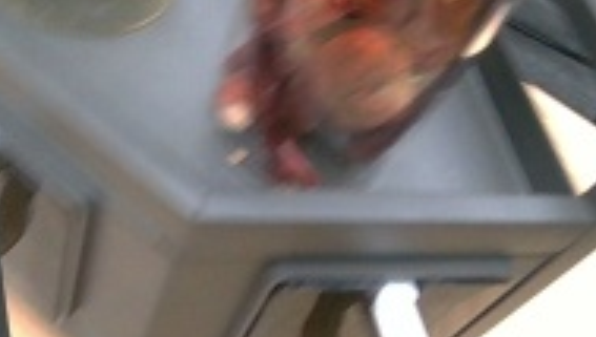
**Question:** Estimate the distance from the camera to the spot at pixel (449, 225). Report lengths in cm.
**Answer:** approx. 19.6 centimeters

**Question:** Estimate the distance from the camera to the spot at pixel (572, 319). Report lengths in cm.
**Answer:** approx. 37.7 centimeters

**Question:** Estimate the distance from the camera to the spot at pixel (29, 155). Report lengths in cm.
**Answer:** approx. 18.8 centimeters

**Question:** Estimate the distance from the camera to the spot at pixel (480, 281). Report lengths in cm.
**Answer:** approx. 22.5 centimeters

